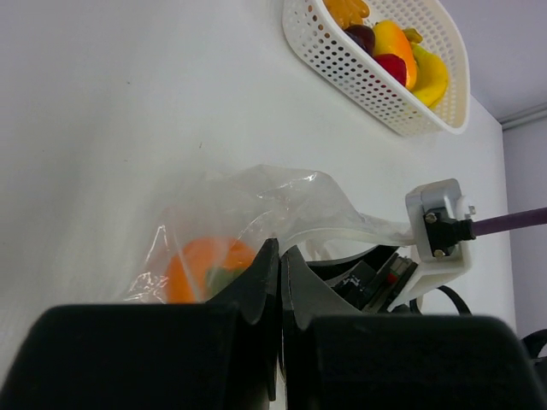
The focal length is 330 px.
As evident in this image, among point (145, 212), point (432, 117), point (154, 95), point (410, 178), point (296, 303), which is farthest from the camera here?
point (410, 178)

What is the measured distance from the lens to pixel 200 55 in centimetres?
35.5

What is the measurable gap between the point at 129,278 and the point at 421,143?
52.6 cm

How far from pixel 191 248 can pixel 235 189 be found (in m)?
0.08

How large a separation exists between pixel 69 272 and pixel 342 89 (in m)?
0.39

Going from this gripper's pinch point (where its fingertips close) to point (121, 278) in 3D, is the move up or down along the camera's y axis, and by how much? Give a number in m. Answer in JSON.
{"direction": "down", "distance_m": 0.041}

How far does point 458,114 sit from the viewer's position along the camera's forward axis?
53.7 centimetres

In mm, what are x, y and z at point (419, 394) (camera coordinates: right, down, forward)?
(12, 17, 29)

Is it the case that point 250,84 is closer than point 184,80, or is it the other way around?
point 184,80

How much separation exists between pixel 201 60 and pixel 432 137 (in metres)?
0.46

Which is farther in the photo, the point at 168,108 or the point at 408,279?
the point at 168,108

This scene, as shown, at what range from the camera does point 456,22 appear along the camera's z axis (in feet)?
2.11

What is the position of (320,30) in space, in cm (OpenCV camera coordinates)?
(5.0, -20.2, 38.3)

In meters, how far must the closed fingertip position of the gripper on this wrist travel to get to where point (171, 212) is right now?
0.18

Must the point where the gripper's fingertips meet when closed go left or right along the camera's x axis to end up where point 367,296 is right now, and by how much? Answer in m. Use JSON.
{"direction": "right", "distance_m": 0.049}

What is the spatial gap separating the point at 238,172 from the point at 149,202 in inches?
3.91

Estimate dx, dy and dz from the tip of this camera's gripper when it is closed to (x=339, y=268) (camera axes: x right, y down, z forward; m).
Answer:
(0.045, 0.028, 0.101)

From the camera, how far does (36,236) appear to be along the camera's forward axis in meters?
0.24

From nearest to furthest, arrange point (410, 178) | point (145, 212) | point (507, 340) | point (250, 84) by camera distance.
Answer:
point (507, 340) < point (145, 212) < point (250, 84) < point (410, 178)

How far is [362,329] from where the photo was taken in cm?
3.3

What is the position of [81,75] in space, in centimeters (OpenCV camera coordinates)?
(-16.7, -11.1, 28.1)

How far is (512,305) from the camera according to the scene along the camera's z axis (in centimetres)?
70.1

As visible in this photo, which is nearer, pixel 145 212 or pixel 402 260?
pixel 402 260

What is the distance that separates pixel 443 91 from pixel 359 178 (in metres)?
0.21

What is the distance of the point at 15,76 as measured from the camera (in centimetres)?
25.3

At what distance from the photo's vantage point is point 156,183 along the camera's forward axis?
30.3 cm

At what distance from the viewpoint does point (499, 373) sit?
1.17 inches
